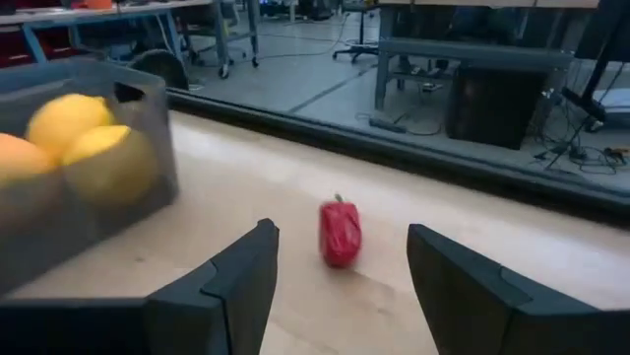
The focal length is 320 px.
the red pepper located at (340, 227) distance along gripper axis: 0.062 m
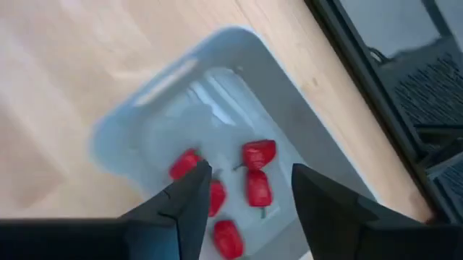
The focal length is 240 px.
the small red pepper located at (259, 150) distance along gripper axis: 0.113 m
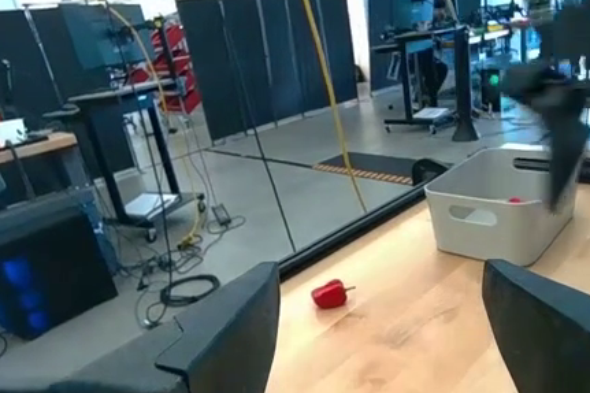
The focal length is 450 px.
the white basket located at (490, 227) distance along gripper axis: 0.364 m
